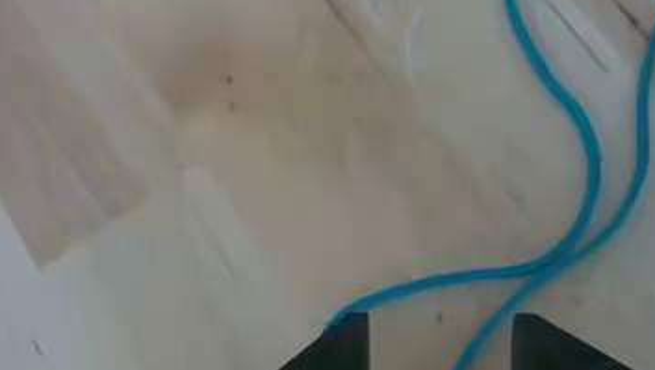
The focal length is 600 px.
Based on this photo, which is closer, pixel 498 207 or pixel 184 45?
pixel 498 207

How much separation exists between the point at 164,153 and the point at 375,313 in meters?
0.060

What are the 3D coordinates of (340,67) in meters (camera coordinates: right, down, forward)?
(0.003, -0.026, 0.139)

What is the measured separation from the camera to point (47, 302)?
0.442 ft

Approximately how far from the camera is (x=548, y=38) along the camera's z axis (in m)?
0.134

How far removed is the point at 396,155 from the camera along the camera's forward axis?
132 mm

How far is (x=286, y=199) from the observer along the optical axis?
13.3 centimetres

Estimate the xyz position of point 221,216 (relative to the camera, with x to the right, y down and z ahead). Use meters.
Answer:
(-0.023, 0.007, 0.134)

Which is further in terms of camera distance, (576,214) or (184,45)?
(184,45)

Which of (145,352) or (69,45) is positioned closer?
(145,352)

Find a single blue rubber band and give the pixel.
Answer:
[594, 175]

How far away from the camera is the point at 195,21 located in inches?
5.84

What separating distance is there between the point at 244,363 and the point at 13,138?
0.249ft

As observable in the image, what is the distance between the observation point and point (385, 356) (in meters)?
0.120

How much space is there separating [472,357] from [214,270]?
0.057m

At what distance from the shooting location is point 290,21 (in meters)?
0.145

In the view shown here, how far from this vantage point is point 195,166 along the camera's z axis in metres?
0.138
